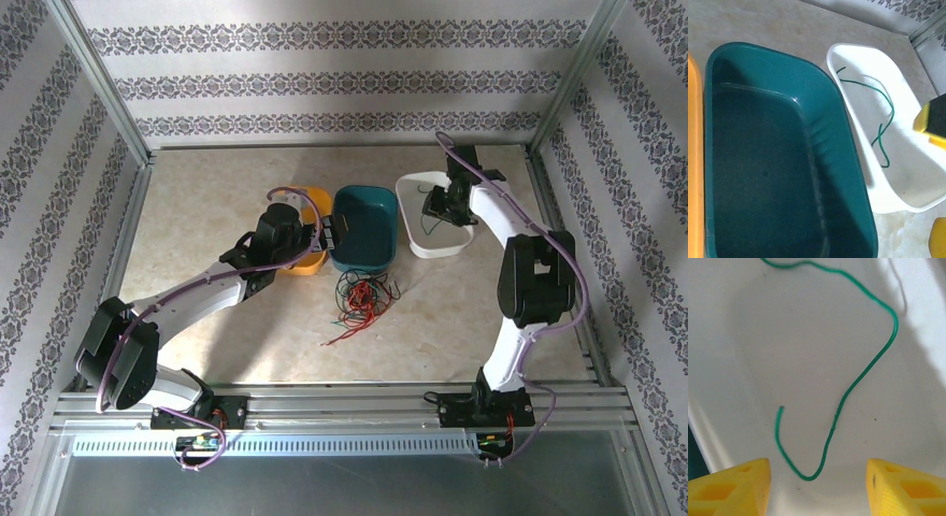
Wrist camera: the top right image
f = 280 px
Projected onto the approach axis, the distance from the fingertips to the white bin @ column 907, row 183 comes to 280 mm.
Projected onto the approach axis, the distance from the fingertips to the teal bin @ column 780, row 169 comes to 197 mm.
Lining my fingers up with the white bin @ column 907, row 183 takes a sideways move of 179 mm right.
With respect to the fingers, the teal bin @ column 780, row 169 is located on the left.
